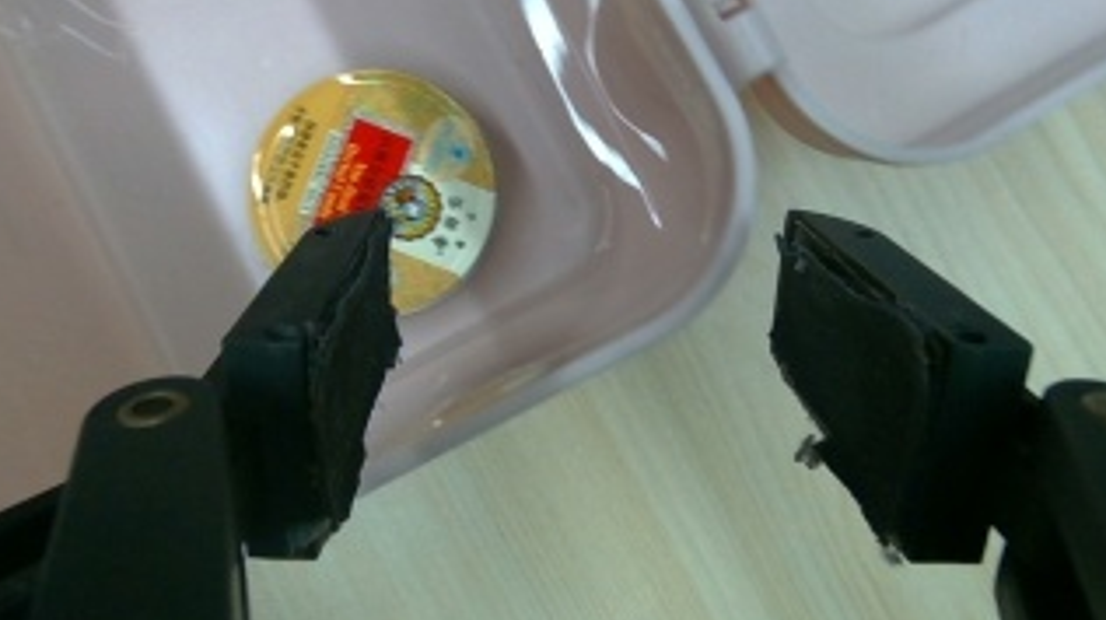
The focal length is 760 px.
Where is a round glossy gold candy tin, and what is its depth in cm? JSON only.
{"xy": [372, 141], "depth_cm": 21.3}
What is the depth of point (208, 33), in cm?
23.8
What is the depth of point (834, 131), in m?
0.117
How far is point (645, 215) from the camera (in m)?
0.238
